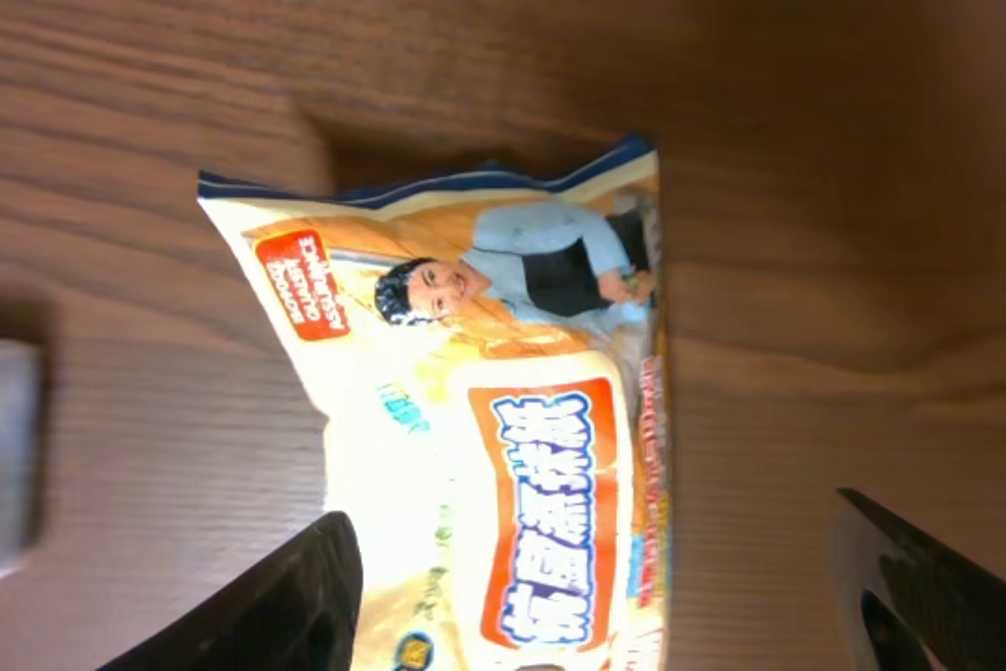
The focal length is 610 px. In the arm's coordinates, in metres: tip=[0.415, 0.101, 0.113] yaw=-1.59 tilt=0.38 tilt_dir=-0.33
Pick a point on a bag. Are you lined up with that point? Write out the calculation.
Bag: at (457, 287)
Spot straight below the gripper: (546, 443)
Error right in the picture ~ -0.023 m
Error up in the picture ~ 0.043 m
Picture right, in the arm's axes = (cos(yaw), sin(yaw)) = (cos(-1.59), sin(-1.59)) = (-0.019, -1.000)
Picture up, in the arm's axes = (-sin(yaw), cos(yaw)) = (1.000, -0.019)
Move = error right * picture right + error up * picture up = -0.023 * (-0.019, -1.000) + 0.043 * (1.000, -0.019) = (0.043, 0.022) m
Target = tip + move = (0.415, 0.101) + (0.043, 0.022) = (0.458, 0.123) m
Distance to move = sqrt(0.043**2 + 0.022**2) = 0.048 m
Lined up (within 0.02 m)? 0.048 >= 0.02, so no
